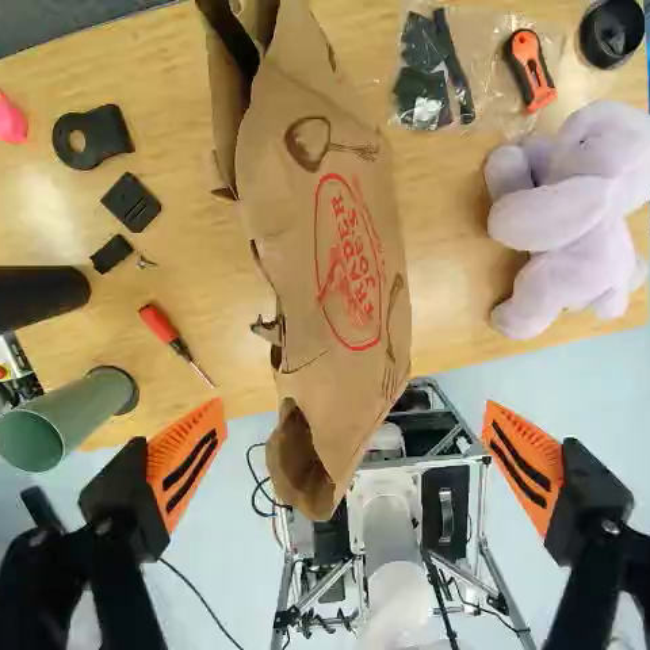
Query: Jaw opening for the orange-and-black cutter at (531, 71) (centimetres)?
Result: About 4.5 centimetres.
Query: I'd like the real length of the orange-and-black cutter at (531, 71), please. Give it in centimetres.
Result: About 10.5 centimetres.
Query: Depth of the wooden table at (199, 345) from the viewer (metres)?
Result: About 0.542 metres.
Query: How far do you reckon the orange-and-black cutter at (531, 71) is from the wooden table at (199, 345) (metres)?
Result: About 0.648 metres.
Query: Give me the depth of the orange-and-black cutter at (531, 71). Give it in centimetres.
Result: About 44.6 centimetres.
